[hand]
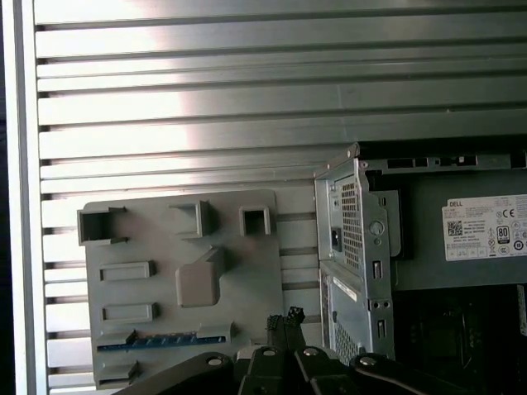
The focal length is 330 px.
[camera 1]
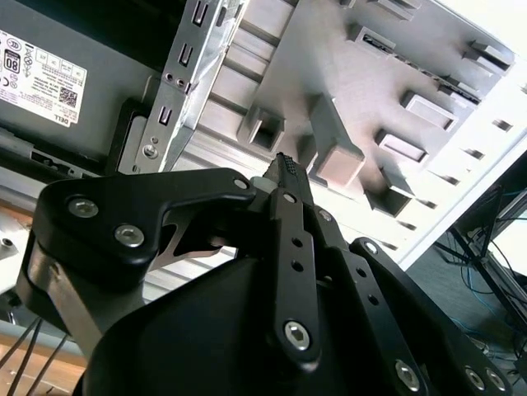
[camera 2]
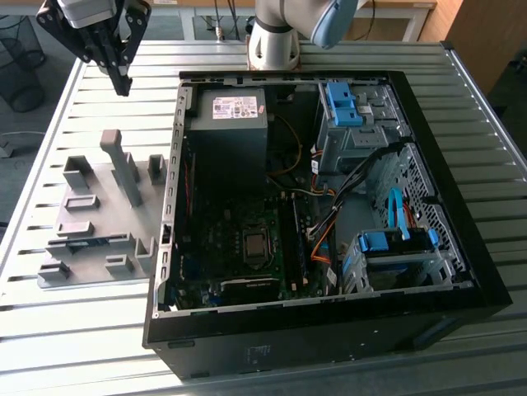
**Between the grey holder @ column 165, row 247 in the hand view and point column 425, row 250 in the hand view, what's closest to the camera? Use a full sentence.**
Looking at the grey holder @ column 165, row 247 in the hand view and point column 425, row 250 in the hand view, what sits nearer the lens is point column 425, row 250 in the hand view.

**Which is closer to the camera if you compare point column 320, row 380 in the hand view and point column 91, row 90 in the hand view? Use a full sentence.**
Checking point column 320, row 380 in the hand view against point column 91, row 90 in the hand view, the one with less depth is point column 320, row 380 in the hand view.

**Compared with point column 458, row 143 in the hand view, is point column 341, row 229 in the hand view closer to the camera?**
No

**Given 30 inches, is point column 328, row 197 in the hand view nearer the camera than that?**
Yes

